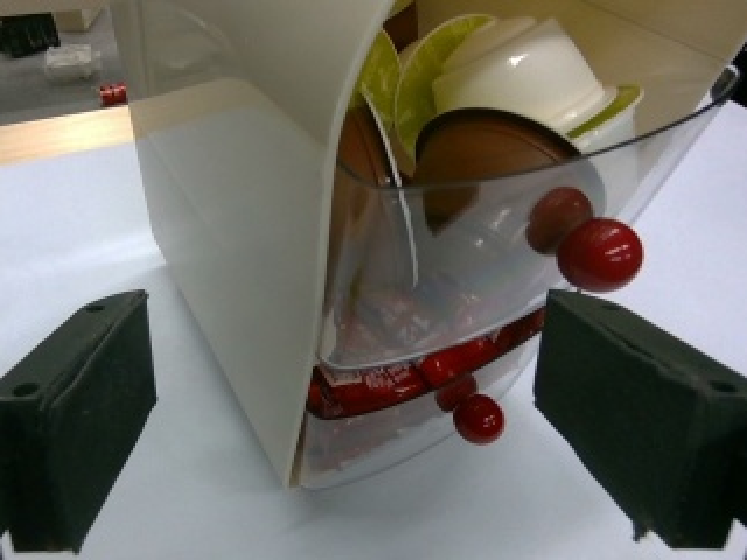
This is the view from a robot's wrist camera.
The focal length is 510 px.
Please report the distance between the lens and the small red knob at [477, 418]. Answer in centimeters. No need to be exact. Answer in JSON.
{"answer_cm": 17}
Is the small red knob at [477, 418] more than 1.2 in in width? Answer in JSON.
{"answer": false}
